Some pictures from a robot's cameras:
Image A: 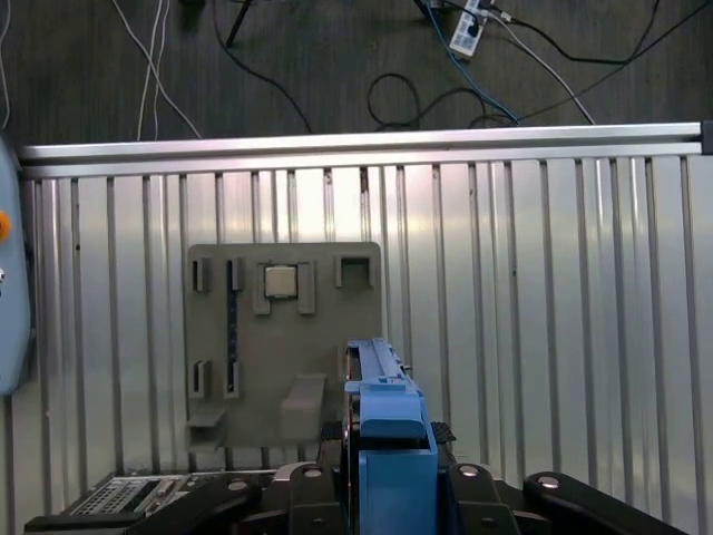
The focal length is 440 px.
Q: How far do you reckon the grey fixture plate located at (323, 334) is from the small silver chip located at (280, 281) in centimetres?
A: 7.3cm
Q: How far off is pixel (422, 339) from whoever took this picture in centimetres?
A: 48.5cm
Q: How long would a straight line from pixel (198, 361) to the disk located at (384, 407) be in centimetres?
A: 38.6cm
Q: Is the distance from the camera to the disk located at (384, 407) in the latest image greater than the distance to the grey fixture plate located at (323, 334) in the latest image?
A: no
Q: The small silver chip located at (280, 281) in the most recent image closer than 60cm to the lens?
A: yes
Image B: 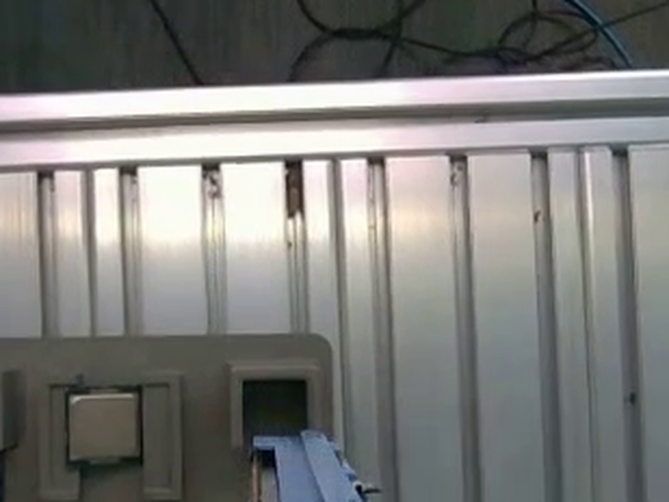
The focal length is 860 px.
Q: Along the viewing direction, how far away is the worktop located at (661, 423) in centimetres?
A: 42.6cm
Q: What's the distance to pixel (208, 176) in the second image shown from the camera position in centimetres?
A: 42.2cm
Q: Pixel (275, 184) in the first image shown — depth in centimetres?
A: 48.9cm
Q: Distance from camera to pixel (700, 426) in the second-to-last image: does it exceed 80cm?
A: no
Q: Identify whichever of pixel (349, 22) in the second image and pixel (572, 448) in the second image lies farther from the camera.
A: pixel (349, 22) in the second image
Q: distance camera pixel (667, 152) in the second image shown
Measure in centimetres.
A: 43.8cm
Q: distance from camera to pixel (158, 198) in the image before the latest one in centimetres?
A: 48.5cm
